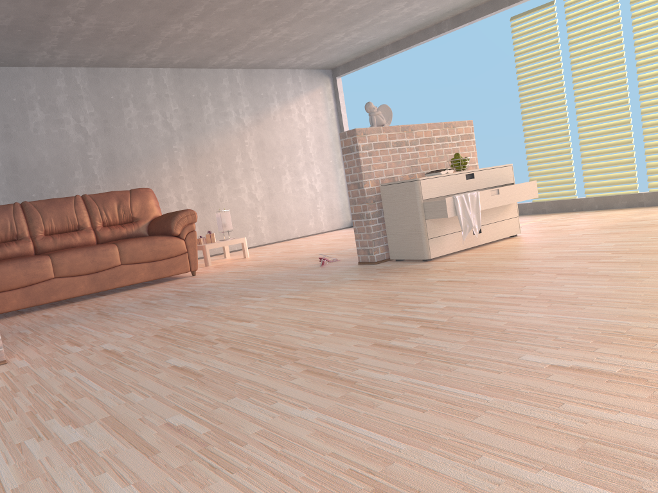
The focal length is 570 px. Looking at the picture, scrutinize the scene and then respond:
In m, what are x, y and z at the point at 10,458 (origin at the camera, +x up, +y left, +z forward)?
(-0.61, 0.91, 1.63)

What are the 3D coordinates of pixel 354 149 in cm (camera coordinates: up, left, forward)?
(74, -20, 439)

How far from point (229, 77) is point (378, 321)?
6.04m

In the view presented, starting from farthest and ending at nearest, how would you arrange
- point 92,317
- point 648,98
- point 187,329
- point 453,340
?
point 648,98
point 92,317
point 187,329
point 453,340

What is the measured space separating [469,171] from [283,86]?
458 cm

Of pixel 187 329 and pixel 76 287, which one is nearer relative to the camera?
pixel 187 329

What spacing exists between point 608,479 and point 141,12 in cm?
531

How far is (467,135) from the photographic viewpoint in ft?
16.8

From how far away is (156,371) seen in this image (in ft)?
7.61

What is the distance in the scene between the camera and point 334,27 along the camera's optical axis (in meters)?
6.59

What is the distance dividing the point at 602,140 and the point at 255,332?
15.1ft

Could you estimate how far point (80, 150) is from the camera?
259 inches

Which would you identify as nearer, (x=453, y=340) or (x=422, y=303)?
(x=453, y=340)

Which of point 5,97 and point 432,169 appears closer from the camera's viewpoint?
point 432,169

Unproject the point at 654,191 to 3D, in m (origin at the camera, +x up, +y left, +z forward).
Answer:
(0.53, -3.13, 5.49)

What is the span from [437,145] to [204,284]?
2309 mm

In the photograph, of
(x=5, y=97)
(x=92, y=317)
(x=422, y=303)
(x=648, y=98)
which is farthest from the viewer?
(x=5, y=97)

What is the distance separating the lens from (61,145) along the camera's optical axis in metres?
6.47

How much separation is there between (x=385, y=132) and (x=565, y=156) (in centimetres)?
266

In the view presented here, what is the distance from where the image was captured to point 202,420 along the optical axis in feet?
5.56

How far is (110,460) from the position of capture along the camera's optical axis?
1509 mm

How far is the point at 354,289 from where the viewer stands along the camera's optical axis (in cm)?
350

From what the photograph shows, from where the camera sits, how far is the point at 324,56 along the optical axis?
25.9 ft
